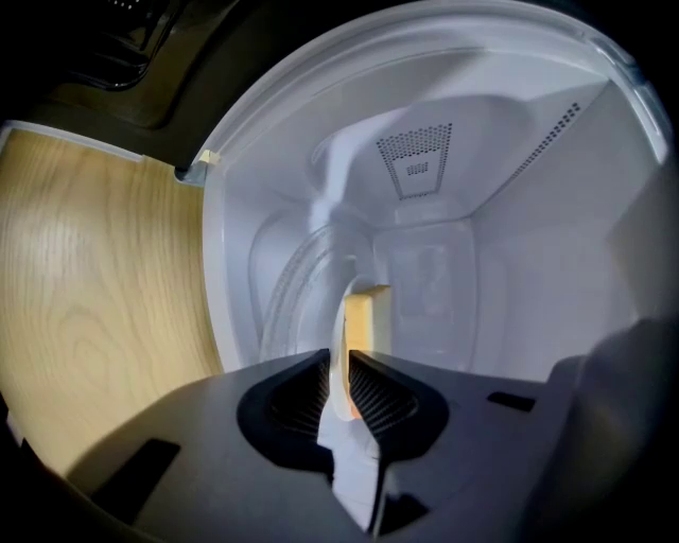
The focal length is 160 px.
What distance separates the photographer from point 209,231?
0.07m

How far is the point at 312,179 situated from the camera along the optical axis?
10.0 cm

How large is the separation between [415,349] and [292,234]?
1.012 ft

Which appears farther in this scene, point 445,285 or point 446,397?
point 445,285

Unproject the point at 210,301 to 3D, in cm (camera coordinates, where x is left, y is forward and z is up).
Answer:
(7.3, 7.6, -1.7)

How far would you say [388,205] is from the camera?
0.698ft

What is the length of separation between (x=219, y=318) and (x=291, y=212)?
8.4cm

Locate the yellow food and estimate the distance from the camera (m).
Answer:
(368, 319), 0.122 m

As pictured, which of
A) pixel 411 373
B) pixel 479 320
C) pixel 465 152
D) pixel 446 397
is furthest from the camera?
pixel 479 320

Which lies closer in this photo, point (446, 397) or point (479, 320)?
point (446, 397)

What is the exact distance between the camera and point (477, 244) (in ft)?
0.65

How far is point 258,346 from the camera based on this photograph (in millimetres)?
78

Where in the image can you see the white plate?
(341, 326)

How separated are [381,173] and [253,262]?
13.7cm

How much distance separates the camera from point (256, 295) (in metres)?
0.08

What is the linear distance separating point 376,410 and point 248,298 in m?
0.09

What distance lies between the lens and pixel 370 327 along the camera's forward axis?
4.85 inches

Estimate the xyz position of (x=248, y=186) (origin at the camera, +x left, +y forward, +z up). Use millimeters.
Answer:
(50, 76, 48)

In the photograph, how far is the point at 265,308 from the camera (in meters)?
0.09
